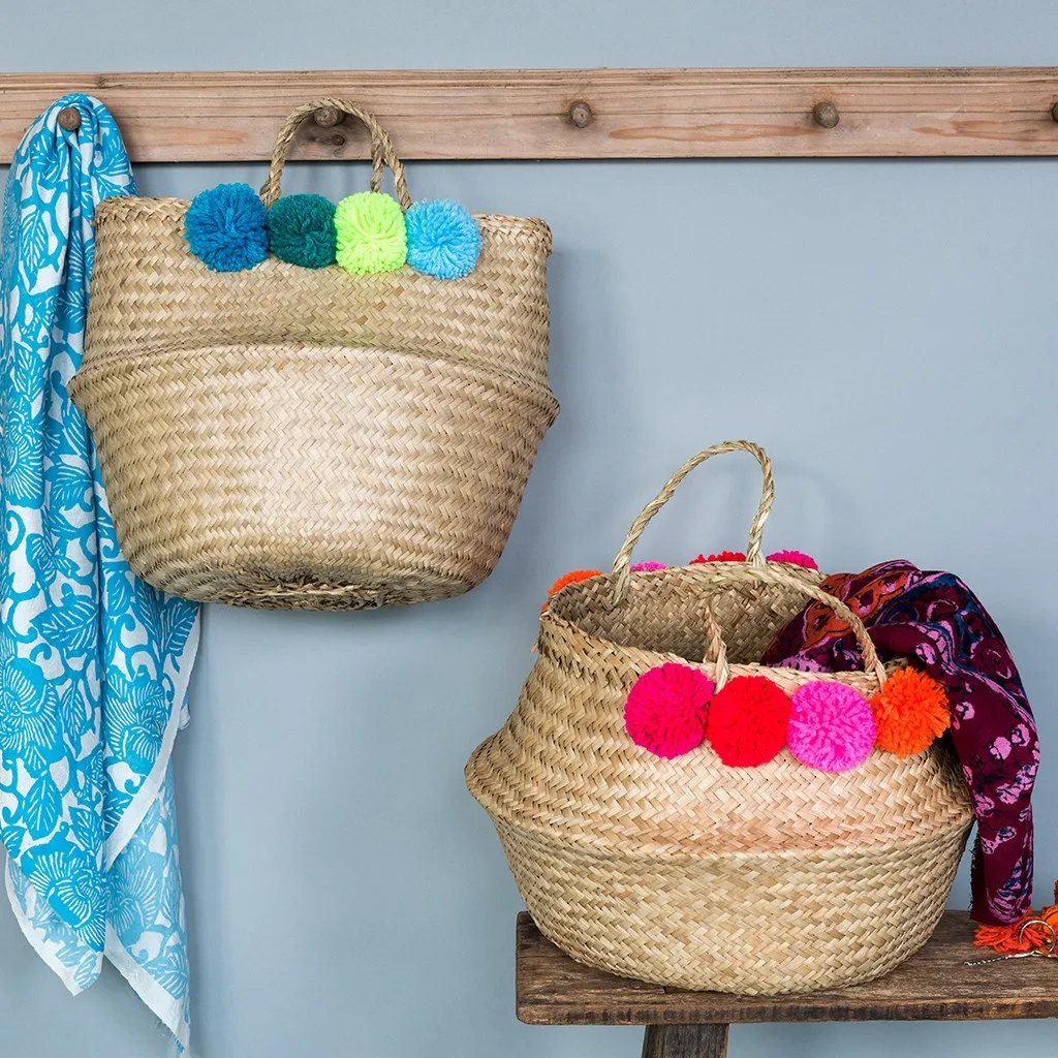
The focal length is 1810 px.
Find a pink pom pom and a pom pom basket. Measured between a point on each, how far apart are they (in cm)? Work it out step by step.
Pink pom pom: at (668, 709), depth ≈ 138.9 cm
Pom pom basket: at (699, 813), depth ≈ 140.2 cm
Offset across the image ≈ 8.6 cm
Depth offset = 140.2 - 138.9 = 1.3 cm
Straight-line distance = √(offset across the image² + depth offset²) = √(8.6² + 1.3²) = 8.7 cm
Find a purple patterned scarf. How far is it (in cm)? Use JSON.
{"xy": [972, 696], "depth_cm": 145.6}
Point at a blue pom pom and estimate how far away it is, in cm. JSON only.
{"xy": [227, 227], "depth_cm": 156.0}
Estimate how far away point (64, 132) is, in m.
1.737
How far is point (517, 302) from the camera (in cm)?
163.1
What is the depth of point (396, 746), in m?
1.864
